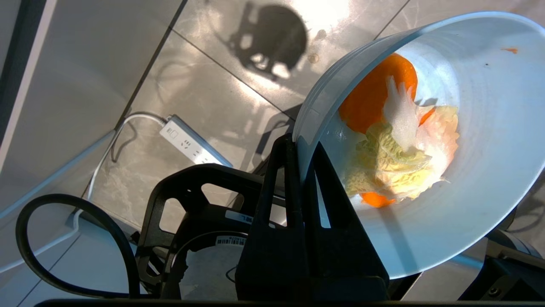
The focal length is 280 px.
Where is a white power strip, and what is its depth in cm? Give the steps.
Location: (176, 132)
Edges: (187, 157), (203, 139)
Apparent span = √((203 - 187)² + (157 - 139)²) = 24 px
Physical span ≈ 6.2 cm
Distance = focal length × physical span / apparent span = 280 × 6.2 / 24 = 72.3 cm
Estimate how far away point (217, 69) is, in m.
0.65
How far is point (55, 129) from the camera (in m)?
0.38
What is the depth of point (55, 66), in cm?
29.2
